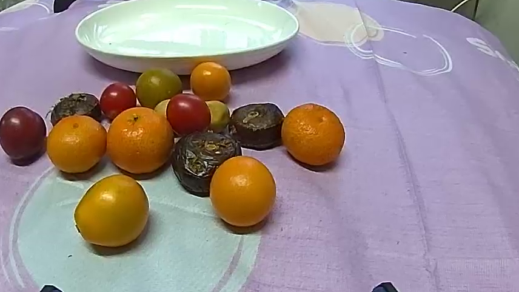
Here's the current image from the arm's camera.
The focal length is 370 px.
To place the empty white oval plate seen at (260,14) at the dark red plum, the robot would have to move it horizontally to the left in the image.
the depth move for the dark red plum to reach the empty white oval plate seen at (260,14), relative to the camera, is farther
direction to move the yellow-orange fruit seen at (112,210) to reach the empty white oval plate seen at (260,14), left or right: right
